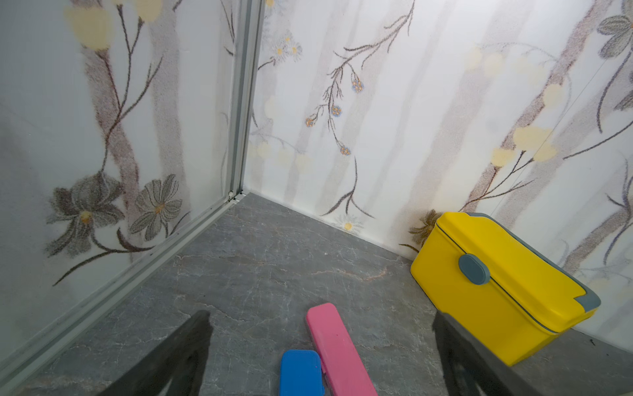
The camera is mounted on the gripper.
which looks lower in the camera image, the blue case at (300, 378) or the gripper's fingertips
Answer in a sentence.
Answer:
In the camera image, the blue case at (300, 378) appears lower than the gripper's fingertips.
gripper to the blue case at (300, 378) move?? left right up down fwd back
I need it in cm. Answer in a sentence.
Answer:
To land the fingertips on the blue case at (300, 378), translate the gripper 2.5 centimeters left, 20.1 centimeters down and 7.5 centimeters forward.
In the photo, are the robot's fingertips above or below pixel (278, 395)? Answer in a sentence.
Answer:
The robot's fingertips appear above pixel (278, 395) in the photo.
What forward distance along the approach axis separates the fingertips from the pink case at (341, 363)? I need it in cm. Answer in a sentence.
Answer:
The axial distance from the jaws to the pink case at (341, 363) is 9.7 centimeters.
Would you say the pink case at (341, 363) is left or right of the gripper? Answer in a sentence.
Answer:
The side of the gripper that the pink case at (341, 363) is on is the right.
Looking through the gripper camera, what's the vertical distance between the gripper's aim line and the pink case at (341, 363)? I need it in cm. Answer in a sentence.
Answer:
In gripper coordinates, the vertical delta from the gripper's pointing axis to the pink case at (341, 363) is 21.6 centimeters down.
